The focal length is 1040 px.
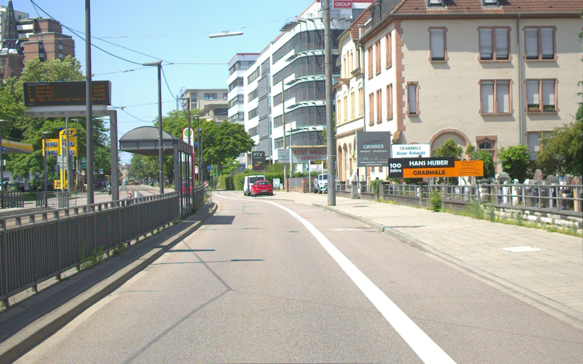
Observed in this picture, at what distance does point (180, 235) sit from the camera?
24.9 metres

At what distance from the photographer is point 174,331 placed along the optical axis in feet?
32.9

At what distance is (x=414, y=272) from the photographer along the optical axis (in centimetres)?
1638

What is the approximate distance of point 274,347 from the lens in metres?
9.12

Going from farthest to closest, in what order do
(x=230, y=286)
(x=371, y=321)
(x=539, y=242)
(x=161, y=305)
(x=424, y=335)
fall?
1. (x=539, y=242)
2. (x=230, y=286)
3. (x=161, y=305)
4. (x=371, y=321)
5. (x=424, y=335)

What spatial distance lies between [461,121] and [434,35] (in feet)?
18.5

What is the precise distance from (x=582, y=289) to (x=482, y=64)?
53.6 m

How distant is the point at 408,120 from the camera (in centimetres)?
6514

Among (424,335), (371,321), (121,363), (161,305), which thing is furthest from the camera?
(161,305)

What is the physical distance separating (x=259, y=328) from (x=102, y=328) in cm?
153

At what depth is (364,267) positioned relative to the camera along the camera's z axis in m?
17.2

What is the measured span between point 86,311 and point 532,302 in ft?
17.3

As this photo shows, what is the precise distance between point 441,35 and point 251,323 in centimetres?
5672

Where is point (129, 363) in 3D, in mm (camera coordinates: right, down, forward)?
(-1264, 1453, 8201)

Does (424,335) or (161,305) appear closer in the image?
(424,335)

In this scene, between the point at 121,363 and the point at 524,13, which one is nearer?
the point at 121,363

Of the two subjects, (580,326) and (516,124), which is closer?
(580,326)

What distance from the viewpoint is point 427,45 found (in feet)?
214

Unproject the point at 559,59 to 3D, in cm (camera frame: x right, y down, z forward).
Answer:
(1708, -747, 6588)

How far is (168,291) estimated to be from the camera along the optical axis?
13.7 m

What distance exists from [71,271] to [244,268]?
3.67m

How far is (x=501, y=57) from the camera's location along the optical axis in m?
65.8

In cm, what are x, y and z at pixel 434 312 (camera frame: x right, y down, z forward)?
(160, 147, 1148)
